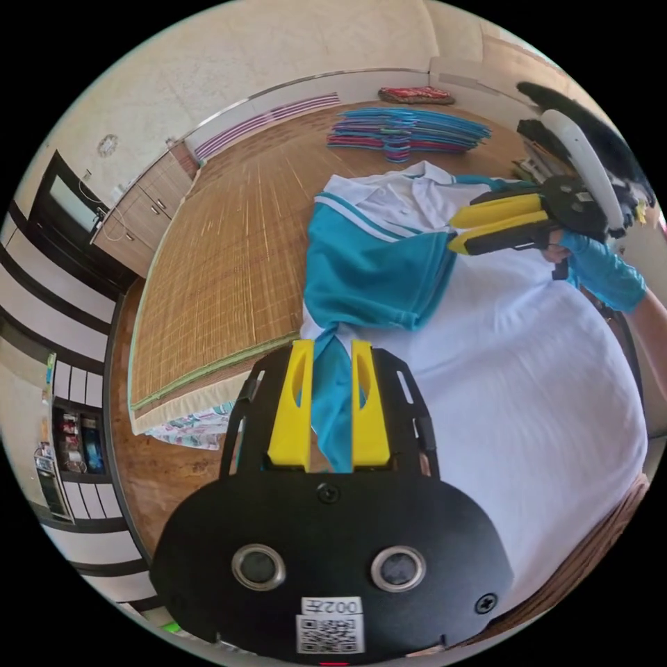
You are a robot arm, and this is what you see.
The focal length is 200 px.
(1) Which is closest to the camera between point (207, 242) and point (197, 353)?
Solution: Point (197, 353)
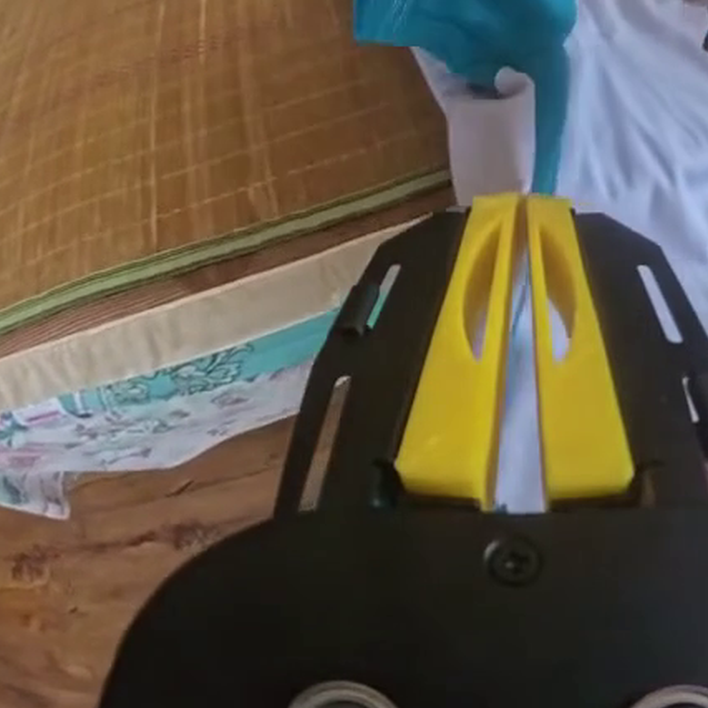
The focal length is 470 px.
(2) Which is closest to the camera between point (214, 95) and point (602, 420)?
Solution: Point (602, 420)
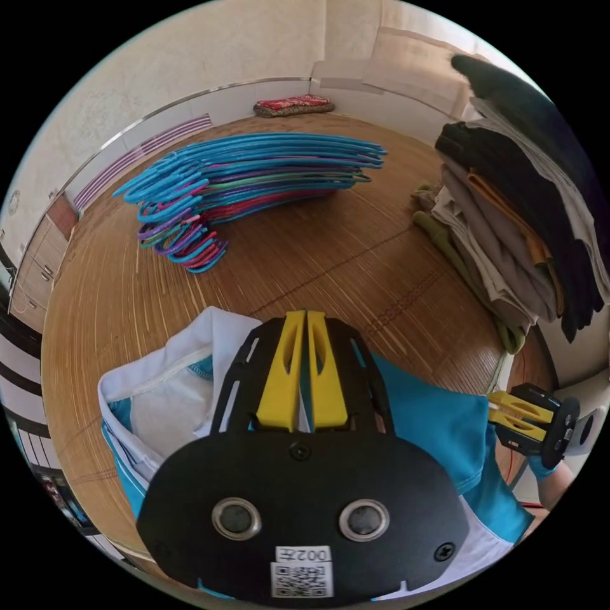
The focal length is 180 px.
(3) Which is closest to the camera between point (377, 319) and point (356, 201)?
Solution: Point (377, 319)
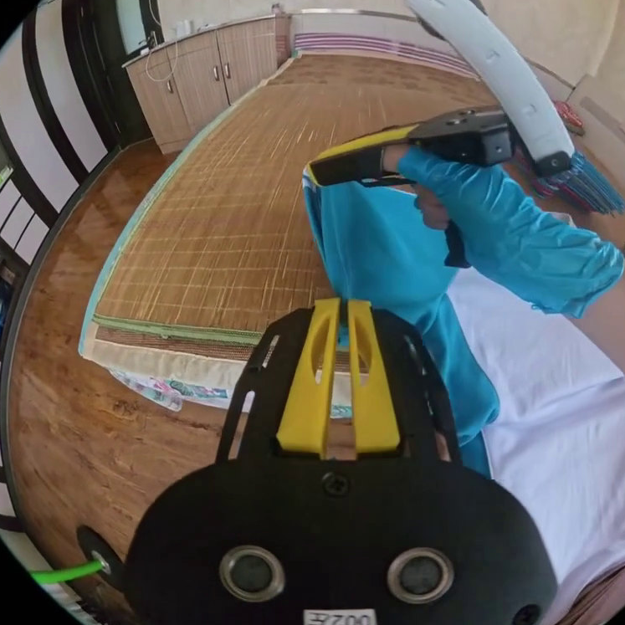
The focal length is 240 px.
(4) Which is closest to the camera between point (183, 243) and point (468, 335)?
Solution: Point (468, 335)
